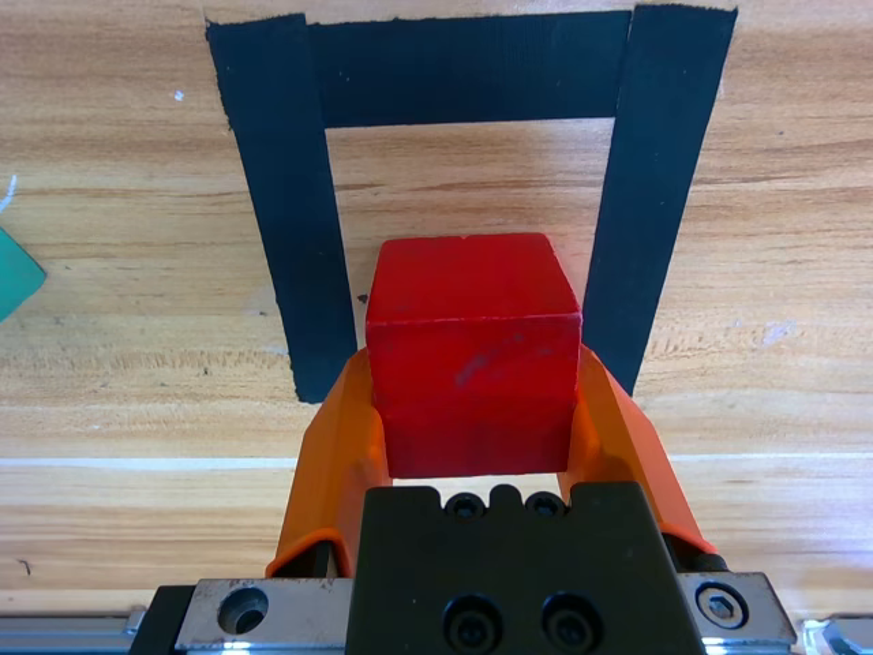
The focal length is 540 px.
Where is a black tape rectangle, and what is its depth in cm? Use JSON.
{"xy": [293, 205], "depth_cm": 12.7}
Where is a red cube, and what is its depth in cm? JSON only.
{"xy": [474, 355], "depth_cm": 10.2}
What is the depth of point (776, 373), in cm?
15.7
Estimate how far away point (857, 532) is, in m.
0.21
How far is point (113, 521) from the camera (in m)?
0.21
